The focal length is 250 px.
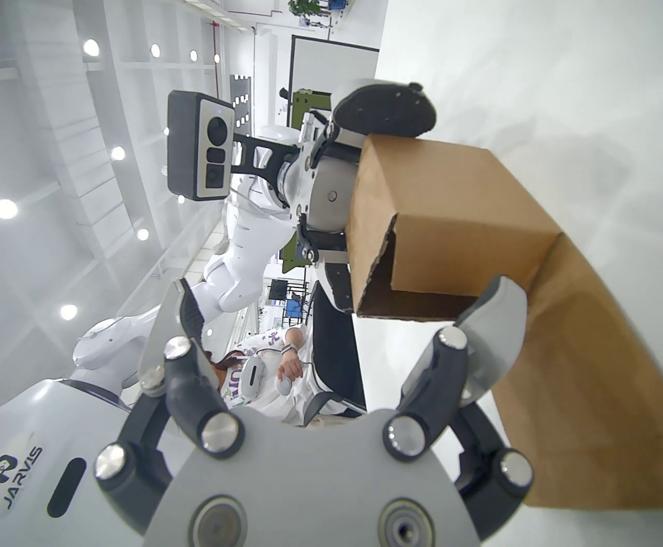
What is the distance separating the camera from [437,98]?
0.21 meters

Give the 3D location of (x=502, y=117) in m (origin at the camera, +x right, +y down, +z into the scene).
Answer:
(0.104, -0.083, 0.137)

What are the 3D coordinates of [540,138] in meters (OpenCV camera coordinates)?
(0.104, -0.058, 0.111)

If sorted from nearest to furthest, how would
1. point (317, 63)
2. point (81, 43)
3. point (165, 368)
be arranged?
point (165, 368) < point (317, 63) < point (81, 43)

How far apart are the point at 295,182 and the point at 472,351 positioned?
17.8cm

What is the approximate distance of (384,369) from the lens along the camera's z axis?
315 millimetres

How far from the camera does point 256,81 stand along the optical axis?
17.298 ft

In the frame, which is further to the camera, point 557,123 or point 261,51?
point 261,51

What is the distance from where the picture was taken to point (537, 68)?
111 millimetres

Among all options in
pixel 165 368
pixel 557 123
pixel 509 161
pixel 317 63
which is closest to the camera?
pixel 165 368

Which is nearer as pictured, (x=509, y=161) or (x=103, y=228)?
(x=509, y=161)

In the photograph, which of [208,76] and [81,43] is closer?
[81,43]

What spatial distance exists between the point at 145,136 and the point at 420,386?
19.016 feet

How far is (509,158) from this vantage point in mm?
130

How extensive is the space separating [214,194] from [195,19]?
7.03m

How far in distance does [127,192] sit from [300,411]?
5.26 metres

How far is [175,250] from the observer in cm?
530.1

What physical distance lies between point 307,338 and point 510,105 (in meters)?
0.94

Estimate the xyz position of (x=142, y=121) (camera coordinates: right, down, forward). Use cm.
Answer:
(-323.5, -243.3, 418.4)

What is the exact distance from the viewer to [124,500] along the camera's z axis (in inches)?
1.95

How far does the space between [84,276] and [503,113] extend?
5.32 metres

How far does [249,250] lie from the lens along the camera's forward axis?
1.386 ft

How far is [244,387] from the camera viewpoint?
879mm
